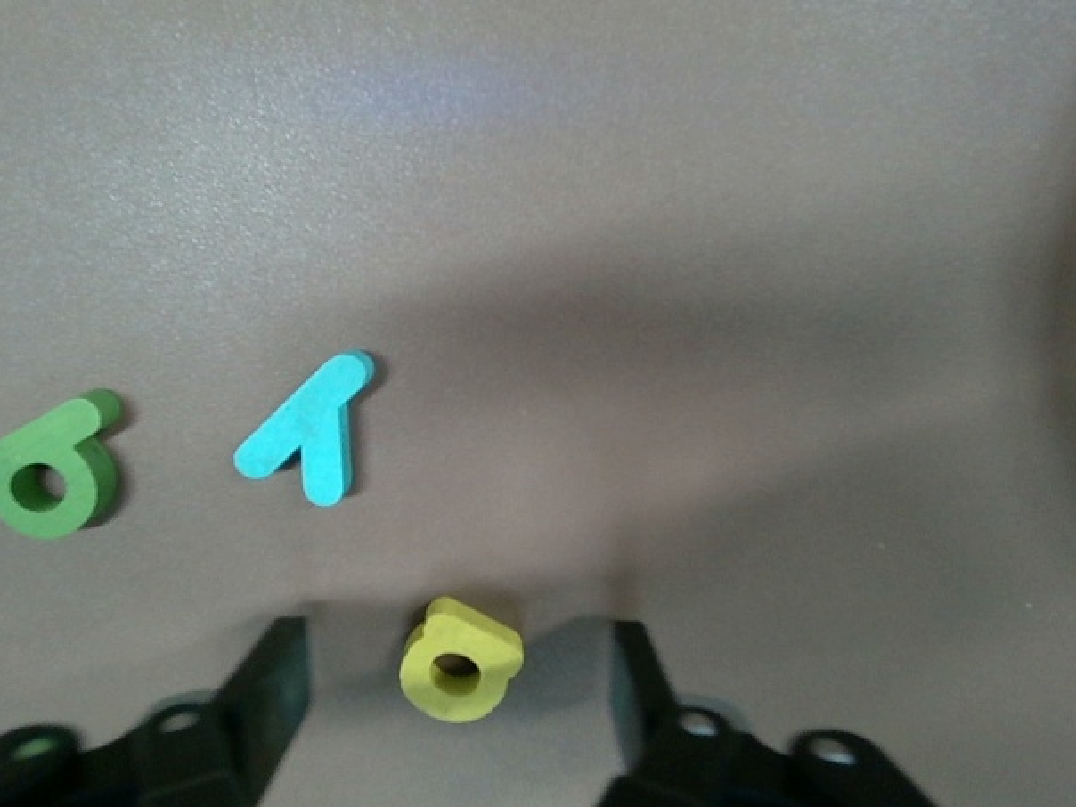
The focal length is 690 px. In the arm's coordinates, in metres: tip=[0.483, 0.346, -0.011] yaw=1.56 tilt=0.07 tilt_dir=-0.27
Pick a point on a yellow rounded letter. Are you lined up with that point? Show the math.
Yellow rounded letter: at (456, 660)
Spot straight below the gripper: (465, 652)
Error right in the picture ~ -0.001 m
Error up in the picture ~ 0.000 m
Picture right, in the arm's axes = (cos(yaw), sin(yaw)) = (cos(1.56), sin(1.56)) = (0.011, 1.000)
Picture up, in the arm's axes = (-sin(yaw), cos(yaw)) = (-1.000, 0.011)
Move = error right * picture right + error up * picture up = -0.001 * (0.011, 1.000) + 0.000 * (-1.000, 0.011) = (0.000, -0.001) m
New position = tip + move = (0.483, 0.346) + (0.000, -0.001) = (0.483, 0.345) m
Length of the move = sqrt(0.000**2 + (-0.001)**2) = 0.001 m
Lined up (within 0.02 m)? 0.001 < 0.02, so yes
